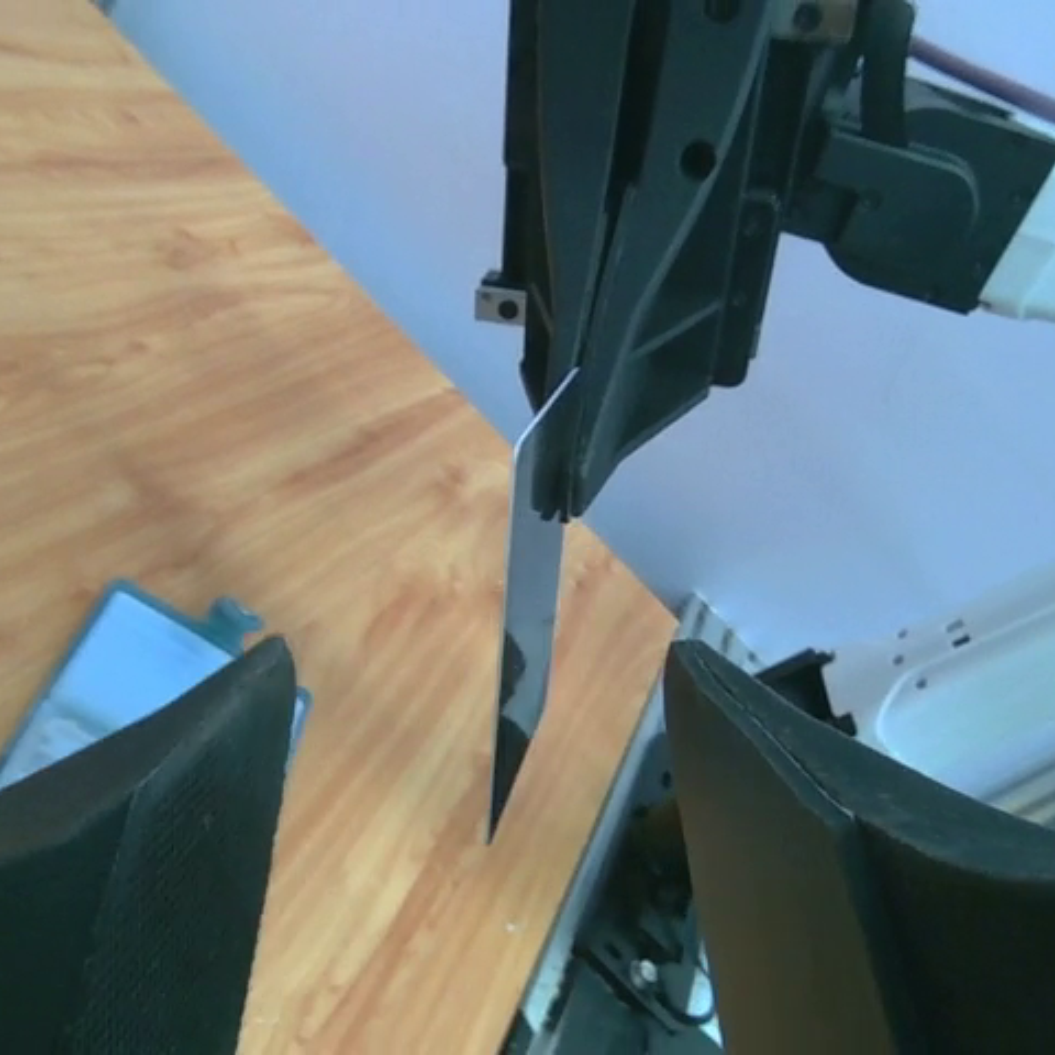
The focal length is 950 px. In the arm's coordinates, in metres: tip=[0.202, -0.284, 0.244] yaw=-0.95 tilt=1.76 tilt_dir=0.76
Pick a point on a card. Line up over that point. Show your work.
Card: pixel (530, 638)
Spot straight below the gripper: below the picture
Gap right in the picture ≈ 0.035 m
Gap up in the picture ≈ 0.052 m
Picture right, in the arm's axes = (cos(yaw), sin(yaw)) = (cos(-0.95), sin(-0.95)) = (0.582, -0.813)
Picture up, in the arm's axes = (-sin(yaw), cos(yaw)) = (0.813, 0.582)
Move = gap right · picture right + gap up · picture up = 0.035 · (0.582, -0.813) + 0.052 · (0.813, 0.582) = (0.063, 0.002) m
Target = tip + move = (0.202, -0.284) + (0.063, 0.002) = (0.265, -0.282) m
Length of the move = √(0.063² + 0.002²) = 0.063 m
Lined up before moving (within 0.02 m)? 0.063 ≥ 0.02, so no
